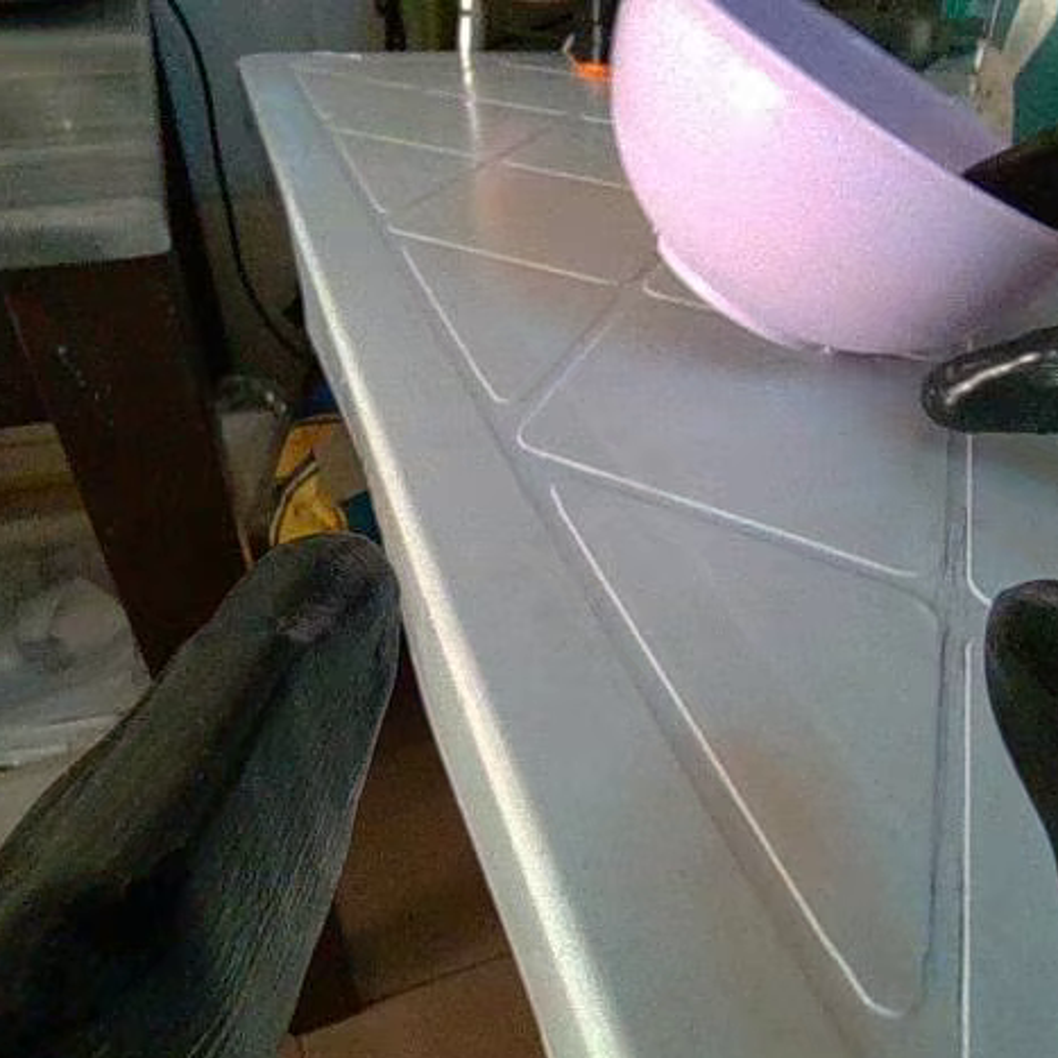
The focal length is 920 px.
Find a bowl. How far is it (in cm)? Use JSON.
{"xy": [794, 159], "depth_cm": 19.3}
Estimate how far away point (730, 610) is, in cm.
16.7
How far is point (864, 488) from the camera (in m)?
0.200
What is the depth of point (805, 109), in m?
0.185
